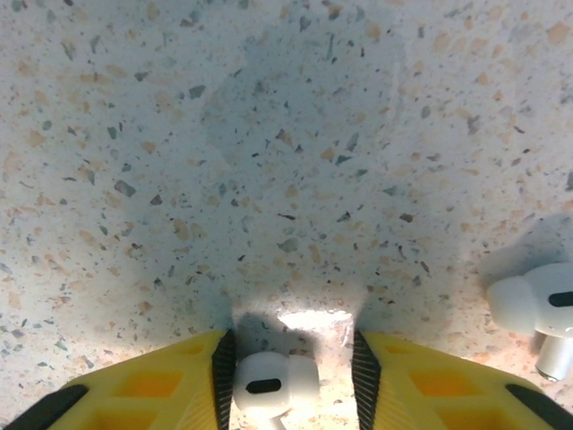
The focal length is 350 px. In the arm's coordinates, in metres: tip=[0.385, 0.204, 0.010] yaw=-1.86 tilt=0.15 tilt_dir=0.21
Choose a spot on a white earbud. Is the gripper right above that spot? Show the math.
White earbud: pixel (266, 382)
Where the gripper would land: (293, 348)
Error right in the picture ~ -0.006 m
Error up in the picture ~ -0.002 m
Picture right, in the arm's axes = (cos(yaw), sin(yaw)) = (cos(-1.86), sin(-1.86)) = (-0.285, -0.958)
Picture up, in the arm's axes = (-sin(yaw), cos(yaw)) = (0.958, -0.285)
Move = error right * picture right + error up * picture up = -0.006 * (-0.285, -0.958) + (-0.002) * (0.958, -0.285) = (0.000, 0.006) m
New position = tip + move = (0.385, 0.204) + (0.000, 0.006) = (0.385, 0.210) m
Distance to move = sqrt(0.000**2 + 0.006**2) = 0.006 m
Lined up (within 0.02 m)? 0.006 < 0.02, so yes
